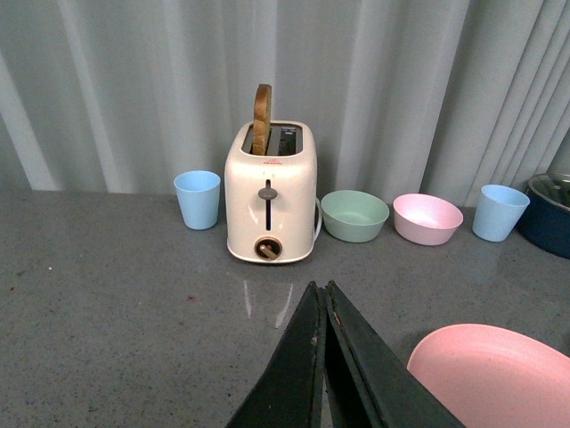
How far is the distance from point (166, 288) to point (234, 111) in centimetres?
35.3

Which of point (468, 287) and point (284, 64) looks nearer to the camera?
point (468, 287)

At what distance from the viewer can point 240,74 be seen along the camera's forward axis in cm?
62.8

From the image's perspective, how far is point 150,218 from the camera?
2.173 ft

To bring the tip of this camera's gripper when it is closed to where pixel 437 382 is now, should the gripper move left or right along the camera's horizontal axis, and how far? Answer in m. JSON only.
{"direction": "right", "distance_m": 0.154}

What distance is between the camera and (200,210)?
0.601 metres

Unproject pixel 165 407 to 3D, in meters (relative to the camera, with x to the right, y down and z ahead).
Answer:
(-0.119, 0.187, 0.352)

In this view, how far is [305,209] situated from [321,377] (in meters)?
0.430

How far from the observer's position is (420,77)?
1.913 feet

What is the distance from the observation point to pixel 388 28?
22.53 inches

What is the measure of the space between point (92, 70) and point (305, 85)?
1.198 feet

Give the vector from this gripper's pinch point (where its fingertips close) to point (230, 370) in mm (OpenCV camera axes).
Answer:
(-69, 145, 289)

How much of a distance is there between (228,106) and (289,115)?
0.115 meters

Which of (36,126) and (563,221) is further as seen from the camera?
(36,126)

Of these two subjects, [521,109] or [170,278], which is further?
[521,109]

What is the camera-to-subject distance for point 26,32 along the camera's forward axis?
593 millimetres

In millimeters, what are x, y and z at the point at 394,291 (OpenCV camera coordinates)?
(159, 103, 512)

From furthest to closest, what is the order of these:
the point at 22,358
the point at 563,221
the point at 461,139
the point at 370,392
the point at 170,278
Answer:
the point at 461,139 > the point at 563,221 > the point at 170,278 > the point at 22,358 > the point at 370,392

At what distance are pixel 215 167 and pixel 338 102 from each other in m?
0.272

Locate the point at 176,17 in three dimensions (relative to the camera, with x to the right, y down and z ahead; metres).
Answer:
(-0.167, -0.311, 0.544)

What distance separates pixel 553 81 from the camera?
1.908ft

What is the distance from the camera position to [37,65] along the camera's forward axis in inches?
24.54

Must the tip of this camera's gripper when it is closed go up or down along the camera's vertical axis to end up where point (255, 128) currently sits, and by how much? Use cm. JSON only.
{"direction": "up", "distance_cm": 14.9}

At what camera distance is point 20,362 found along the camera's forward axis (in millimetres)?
391

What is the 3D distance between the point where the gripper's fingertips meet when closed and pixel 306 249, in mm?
436

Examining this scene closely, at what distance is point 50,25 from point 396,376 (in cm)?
75.0

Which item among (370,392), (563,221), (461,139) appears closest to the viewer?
(370,392)
